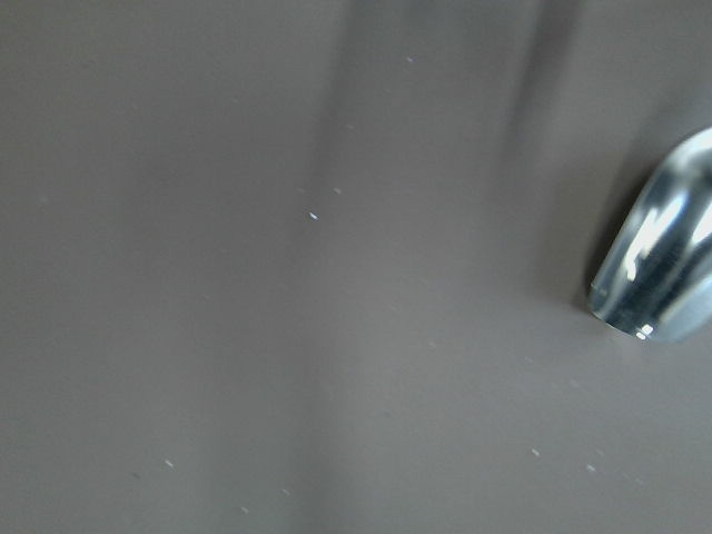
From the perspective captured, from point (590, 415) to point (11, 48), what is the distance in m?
0.458

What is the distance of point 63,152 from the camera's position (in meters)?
0.341

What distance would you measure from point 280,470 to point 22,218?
0.245m

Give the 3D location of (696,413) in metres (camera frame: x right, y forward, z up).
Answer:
(0.234, 0.354, -0.102)

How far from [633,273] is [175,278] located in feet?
0.980

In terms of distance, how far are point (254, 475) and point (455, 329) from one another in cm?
17.4

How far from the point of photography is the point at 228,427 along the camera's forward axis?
1.174ft

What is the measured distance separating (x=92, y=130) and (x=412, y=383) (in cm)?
27.2

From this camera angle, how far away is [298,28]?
1.087 ft

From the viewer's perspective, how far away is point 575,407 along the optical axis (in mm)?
354

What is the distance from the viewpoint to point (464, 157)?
1.110 feet

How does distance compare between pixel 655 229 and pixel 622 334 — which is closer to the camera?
pixel 655 229

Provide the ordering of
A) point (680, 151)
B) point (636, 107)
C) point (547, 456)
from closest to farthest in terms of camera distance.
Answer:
point (680, 151) → point (636, 107) → point (547, 456)

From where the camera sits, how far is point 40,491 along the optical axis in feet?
1.192

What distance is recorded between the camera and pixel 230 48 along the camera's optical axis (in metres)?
0.333

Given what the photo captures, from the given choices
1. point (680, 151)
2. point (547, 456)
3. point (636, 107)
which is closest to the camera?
point (680, 151)

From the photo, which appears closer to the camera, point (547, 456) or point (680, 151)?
point (680, 151)

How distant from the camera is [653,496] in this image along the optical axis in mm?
360

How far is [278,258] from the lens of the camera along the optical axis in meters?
0.346

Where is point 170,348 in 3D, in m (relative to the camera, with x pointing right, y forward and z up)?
(-0.128, 0.352, -0.057)

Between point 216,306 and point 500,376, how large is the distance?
0.199m

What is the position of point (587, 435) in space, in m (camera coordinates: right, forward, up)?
(0.160, 0.356, -0.118)
